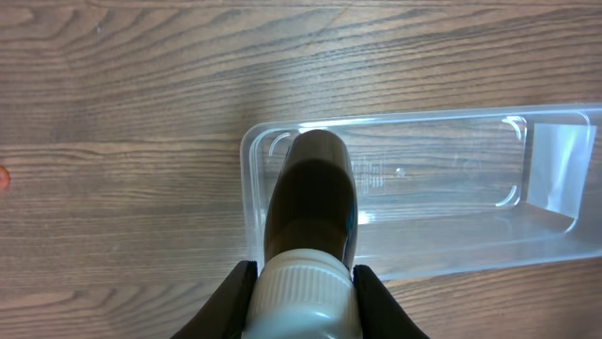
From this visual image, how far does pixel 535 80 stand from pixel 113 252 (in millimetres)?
497

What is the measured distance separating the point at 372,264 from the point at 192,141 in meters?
0.24

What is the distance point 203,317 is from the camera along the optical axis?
61 millimetres

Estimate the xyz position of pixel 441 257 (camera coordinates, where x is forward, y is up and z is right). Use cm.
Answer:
(36.6, -10.5, 16.8)

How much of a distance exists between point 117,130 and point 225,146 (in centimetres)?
10.6

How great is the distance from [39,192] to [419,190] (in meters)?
0.40

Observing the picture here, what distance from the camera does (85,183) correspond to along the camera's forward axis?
0.31 metres

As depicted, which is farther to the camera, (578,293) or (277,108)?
(578,293)

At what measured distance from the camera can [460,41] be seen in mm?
317

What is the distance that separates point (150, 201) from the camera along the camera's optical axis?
318 millimetres

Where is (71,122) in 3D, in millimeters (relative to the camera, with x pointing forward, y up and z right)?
(295, 46, -225)

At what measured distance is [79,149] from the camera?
301 mm

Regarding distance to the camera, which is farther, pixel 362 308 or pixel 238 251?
pixel 238 251

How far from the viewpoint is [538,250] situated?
0.38 m

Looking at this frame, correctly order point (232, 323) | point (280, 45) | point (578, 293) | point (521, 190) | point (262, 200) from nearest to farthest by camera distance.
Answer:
point (232, 323) < point (280, 45) < point (262, 200) < point (521, 190) < point (578, 293)

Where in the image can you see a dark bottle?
(313, 193)

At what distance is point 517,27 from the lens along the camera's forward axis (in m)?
0.32

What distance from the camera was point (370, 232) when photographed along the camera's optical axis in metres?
0.35
